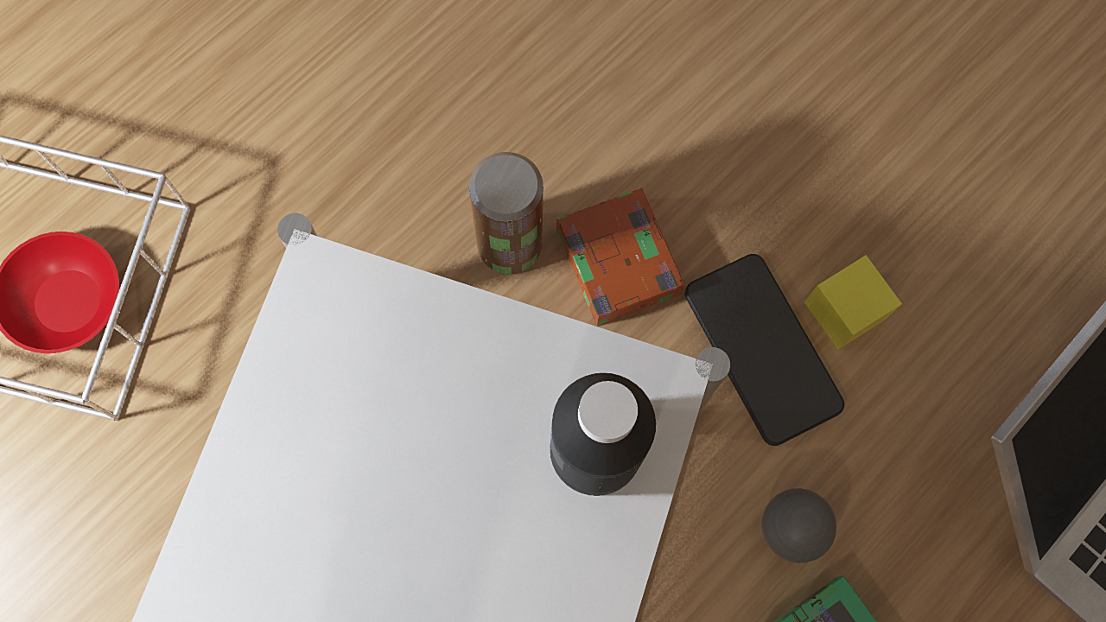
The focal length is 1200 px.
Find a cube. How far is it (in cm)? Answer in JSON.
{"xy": [852, 301], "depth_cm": 92.7}
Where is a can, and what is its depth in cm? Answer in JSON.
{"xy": [507, 212], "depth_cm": 85.0}
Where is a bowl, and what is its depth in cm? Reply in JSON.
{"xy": [56, 292], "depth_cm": 96.4}
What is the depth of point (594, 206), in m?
0.967
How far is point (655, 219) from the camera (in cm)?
96.4
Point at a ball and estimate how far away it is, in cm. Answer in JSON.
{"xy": [798, 525], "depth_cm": 87.3}
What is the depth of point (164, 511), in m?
0.922
